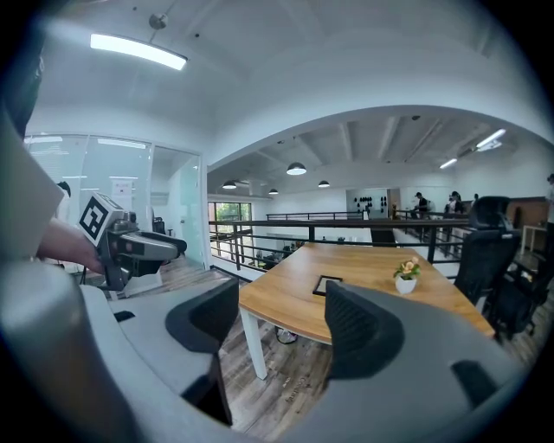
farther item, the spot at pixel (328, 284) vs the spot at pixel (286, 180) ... spot at pixel (286, 180)
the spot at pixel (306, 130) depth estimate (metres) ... 1.5
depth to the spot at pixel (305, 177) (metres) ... 6.1
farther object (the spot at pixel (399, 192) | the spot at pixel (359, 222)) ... spot at pixel (399, 192)
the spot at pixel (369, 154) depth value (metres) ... 4.3
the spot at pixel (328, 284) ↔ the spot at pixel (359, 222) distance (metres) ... 1.3
